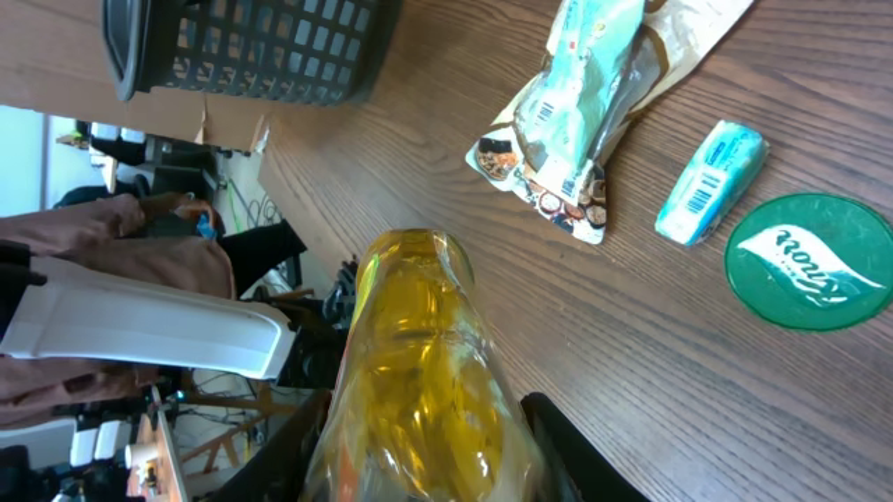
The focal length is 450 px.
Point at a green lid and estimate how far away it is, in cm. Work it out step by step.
Location: (811, 244)
Opposite edges: (809, 194), (809, 329)
Size in the image = 329 - 194 = 135 px
Physical size: about 6.2 cm
Depth = focal length * physical size / size in the image = 450 * 6.2 / 135 = 20.7 cm
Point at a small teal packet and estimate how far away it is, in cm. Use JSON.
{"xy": [723, 168], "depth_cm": 26.1}
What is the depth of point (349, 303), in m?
0.59
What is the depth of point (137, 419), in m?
1.71
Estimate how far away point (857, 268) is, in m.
0.19
